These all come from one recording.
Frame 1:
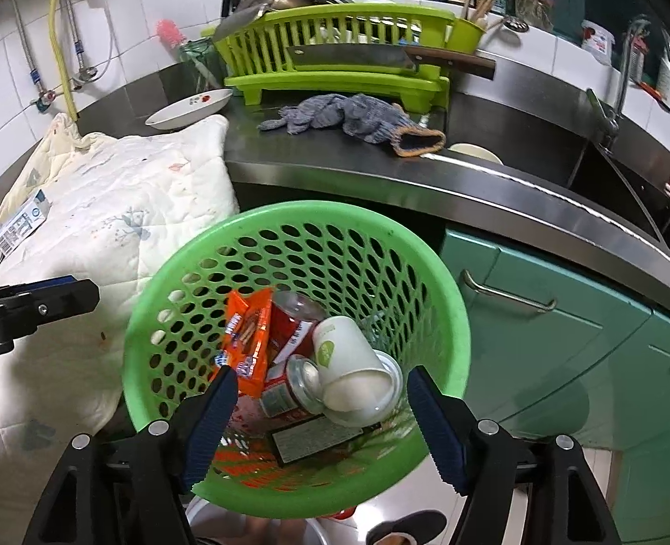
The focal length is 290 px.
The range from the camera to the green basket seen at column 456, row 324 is 19 cm.
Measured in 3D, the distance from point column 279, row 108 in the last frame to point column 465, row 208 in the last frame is 35 cm.
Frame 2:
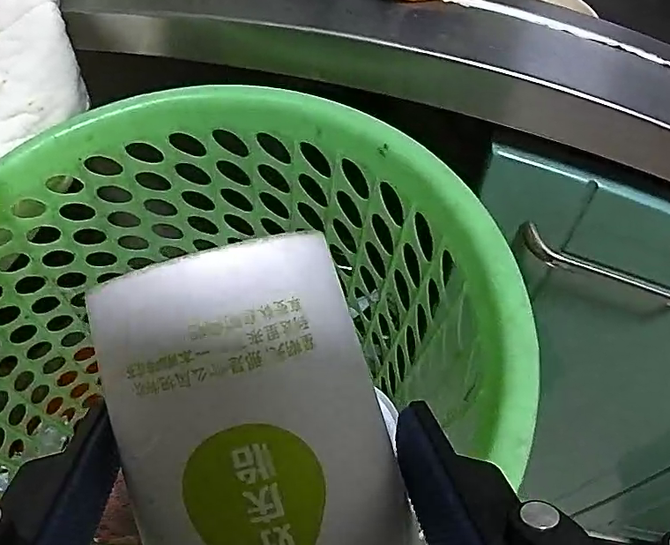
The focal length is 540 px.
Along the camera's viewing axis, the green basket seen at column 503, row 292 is 20 cm out.
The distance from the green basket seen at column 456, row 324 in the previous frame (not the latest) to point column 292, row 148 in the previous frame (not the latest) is 26 cm.
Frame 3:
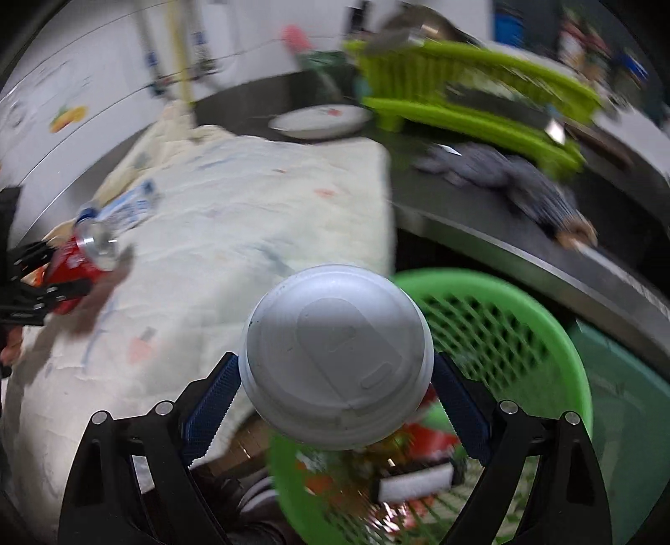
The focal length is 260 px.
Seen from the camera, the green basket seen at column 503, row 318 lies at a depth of 22 cm.
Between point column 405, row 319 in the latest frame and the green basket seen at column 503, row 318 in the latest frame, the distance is 18 cm.
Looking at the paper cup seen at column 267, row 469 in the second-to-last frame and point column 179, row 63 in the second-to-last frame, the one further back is point column 179, row 63 in the second-to-last frame.
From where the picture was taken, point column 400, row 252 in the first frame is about 26 cm away.
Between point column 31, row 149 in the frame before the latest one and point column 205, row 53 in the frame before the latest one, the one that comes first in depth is point column 31, row 149 in the frame before the latest one.
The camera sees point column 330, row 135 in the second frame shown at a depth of 26 cm.
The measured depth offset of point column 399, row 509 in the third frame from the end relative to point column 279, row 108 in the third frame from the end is 19 cm.
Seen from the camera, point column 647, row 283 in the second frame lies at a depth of 30 cm.
